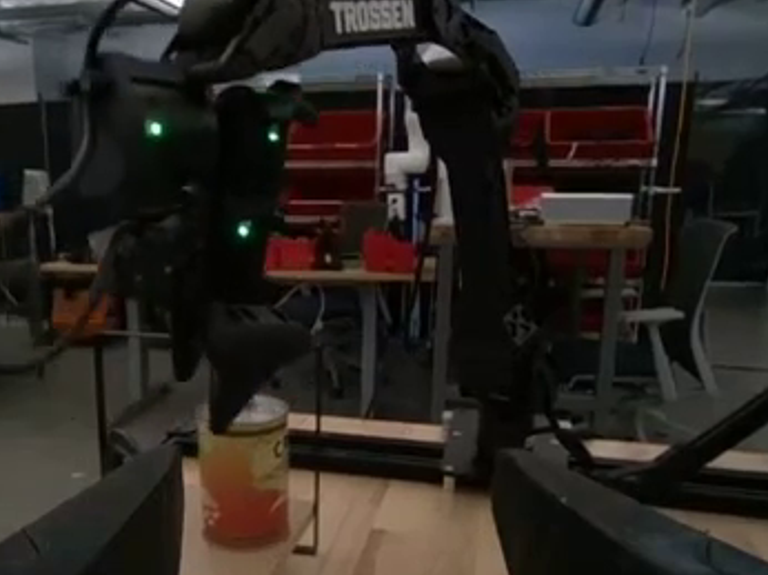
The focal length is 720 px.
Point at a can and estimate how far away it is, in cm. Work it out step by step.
Location: (247, 451)
Edge pixels: (200, 470), (287, 470)
Span in the image = 287 - 200 = 87 px
Real span ≈ 6.3 cm
Depth = focal length × real span / span in the image = 720 × 6.3 / 87 = 52.1 cm
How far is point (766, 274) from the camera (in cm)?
488.5
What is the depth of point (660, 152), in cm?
361.0
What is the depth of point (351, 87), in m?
3.71
